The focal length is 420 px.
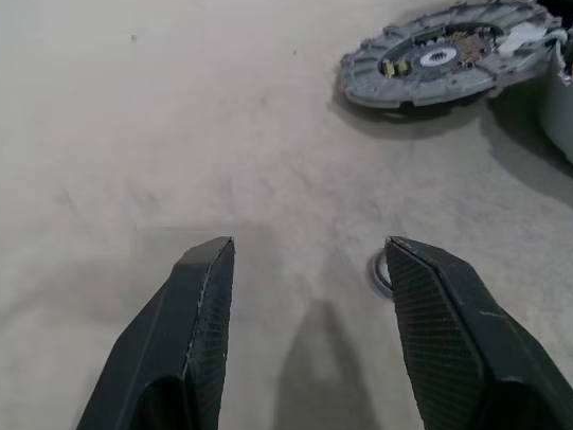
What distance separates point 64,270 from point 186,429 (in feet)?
0.36

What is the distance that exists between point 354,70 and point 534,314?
0.13 metres

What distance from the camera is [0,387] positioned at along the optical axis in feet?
0.40

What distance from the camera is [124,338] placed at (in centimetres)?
6.6

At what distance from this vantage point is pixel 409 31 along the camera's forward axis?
0.21 metres

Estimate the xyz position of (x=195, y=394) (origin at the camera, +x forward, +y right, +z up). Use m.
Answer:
(0.062, -0.014, -0.027)

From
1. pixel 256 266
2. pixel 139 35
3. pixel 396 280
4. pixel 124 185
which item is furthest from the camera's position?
pixel 139 35

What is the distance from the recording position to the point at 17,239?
6.42 inches

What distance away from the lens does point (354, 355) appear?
11.4 centimetres

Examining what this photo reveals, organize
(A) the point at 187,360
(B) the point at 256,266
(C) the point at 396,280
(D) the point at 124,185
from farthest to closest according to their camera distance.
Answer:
(D) the point at 124,185, (B) the point at 256,266, (C) the point at 396,280, (A) the point at 187,360

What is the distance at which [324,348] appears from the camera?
4.58 inches

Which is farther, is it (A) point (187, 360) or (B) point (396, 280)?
(B) point (396, 280)

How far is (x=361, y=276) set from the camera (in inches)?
5.15

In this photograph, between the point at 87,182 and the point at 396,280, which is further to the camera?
the point at 87,182

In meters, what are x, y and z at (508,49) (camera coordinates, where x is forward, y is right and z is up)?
(0.161, 0.086, 0.064)

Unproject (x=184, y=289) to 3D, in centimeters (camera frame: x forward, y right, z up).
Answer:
(7.3, -1.8, -1.3)

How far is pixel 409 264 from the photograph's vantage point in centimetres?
9.7

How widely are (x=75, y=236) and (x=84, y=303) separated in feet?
0.11

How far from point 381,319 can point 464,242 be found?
3.9 centimetres

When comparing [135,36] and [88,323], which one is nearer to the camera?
[88,323]

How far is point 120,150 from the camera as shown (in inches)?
7.60
